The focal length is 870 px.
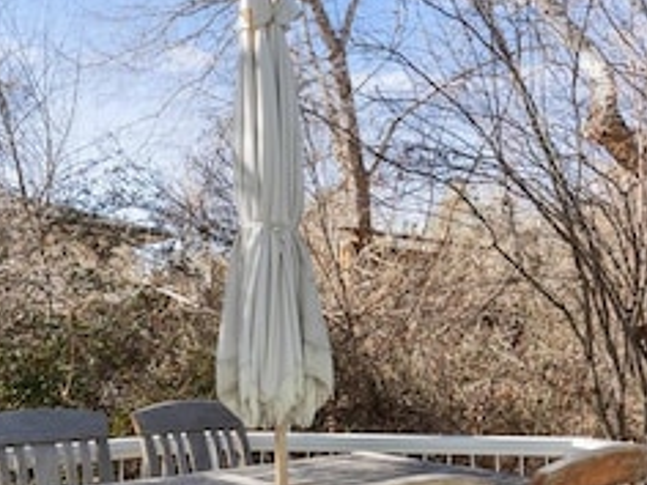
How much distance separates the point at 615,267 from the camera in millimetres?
4998

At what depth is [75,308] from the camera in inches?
242

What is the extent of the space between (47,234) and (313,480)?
12.7 ft

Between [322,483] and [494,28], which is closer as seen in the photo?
[322,483]

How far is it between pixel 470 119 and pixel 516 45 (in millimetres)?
449

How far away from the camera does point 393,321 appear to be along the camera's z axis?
671 centimetres

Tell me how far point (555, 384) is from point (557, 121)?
90.5 inches

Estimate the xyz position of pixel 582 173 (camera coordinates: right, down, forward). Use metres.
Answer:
(1.40, -0.35, 4.95)

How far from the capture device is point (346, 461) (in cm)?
395

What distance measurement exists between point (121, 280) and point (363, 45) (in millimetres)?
2566

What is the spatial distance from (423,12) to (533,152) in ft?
3.35

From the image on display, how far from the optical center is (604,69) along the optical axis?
489cm

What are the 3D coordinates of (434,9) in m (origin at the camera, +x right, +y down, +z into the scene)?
(0.59, -1.25, 5.03)

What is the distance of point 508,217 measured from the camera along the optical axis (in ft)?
18.7

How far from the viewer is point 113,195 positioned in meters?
7.06

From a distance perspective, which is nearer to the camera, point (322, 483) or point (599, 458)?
point (599, 458)

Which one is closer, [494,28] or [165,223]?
[494,28]

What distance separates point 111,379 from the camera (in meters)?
6.12

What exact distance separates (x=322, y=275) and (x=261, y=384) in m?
3.83

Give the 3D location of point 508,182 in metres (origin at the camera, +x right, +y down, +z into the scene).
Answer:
(1.02, -0.31, 5.03)

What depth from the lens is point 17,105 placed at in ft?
22.9

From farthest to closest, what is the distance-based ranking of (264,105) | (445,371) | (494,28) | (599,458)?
(445,371)
(494,28)
(264,105)
(599,458)

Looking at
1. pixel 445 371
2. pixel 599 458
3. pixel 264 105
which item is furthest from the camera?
pixel 445 371
